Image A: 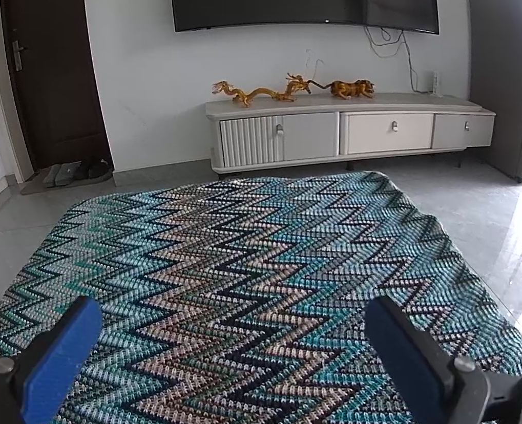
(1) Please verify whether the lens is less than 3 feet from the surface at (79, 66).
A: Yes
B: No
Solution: B
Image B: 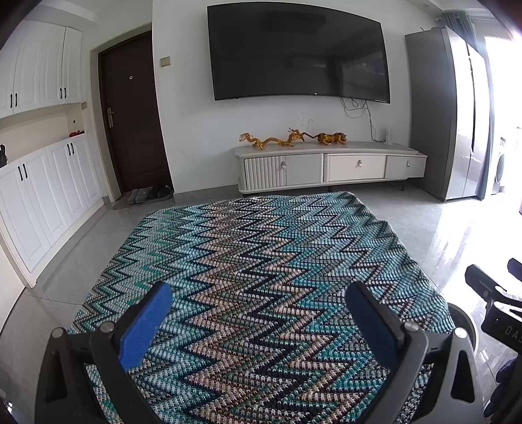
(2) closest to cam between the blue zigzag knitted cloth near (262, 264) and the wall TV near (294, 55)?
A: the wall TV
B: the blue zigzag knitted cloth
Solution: B
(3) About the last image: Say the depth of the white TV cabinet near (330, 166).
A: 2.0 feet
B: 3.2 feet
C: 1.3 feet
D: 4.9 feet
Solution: D
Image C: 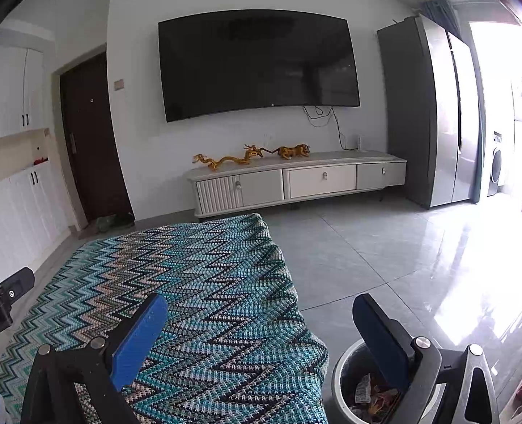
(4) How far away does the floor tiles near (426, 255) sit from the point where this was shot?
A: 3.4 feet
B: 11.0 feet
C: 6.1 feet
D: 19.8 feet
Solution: A
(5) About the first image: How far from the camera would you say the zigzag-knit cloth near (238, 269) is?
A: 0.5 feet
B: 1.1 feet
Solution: B
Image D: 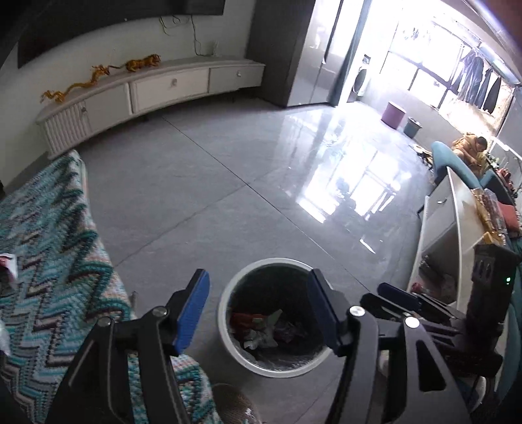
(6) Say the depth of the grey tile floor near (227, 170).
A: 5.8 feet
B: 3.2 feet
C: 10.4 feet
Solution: B
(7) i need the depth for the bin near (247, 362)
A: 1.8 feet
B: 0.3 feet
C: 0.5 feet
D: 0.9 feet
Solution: D
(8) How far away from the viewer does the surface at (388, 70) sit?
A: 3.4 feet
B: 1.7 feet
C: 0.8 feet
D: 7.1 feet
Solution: D
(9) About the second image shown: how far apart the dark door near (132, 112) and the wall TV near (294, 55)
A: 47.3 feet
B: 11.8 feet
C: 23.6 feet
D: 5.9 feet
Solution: D
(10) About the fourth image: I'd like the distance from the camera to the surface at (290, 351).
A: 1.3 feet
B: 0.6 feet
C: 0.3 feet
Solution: A
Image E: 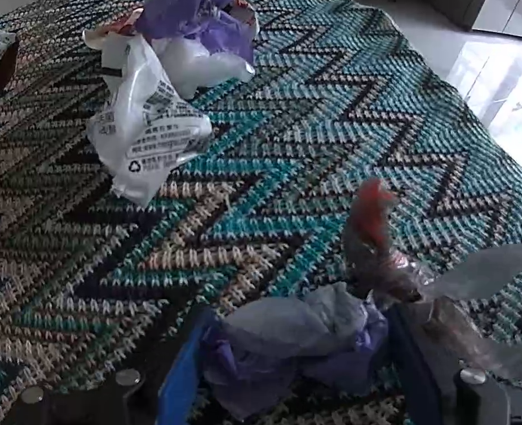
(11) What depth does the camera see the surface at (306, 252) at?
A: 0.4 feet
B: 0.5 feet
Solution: B
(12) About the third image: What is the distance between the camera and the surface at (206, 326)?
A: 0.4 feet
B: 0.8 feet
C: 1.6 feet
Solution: B
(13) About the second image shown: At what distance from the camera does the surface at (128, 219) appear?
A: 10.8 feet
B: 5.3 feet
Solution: B
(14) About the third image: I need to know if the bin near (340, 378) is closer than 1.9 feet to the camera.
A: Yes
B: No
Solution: A
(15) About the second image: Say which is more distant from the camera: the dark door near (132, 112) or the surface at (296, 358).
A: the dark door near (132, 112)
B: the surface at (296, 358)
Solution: A
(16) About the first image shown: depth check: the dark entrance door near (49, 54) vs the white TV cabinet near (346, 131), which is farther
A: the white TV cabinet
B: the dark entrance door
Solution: B
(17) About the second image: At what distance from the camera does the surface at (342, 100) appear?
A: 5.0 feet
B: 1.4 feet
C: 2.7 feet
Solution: A
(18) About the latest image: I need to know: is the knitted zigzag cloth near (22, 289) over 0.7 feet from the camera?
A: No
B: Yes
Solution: A
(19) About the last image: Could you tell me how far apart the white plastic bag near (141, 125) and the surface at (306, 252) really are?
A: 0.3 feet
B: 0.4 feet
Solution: A
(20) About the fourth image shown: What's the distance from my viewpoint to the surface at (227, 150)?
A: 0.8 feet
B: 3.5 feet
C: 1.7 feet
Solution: B
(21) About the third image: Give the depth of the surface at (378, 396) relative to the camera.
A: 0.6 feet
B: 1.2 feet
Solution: B
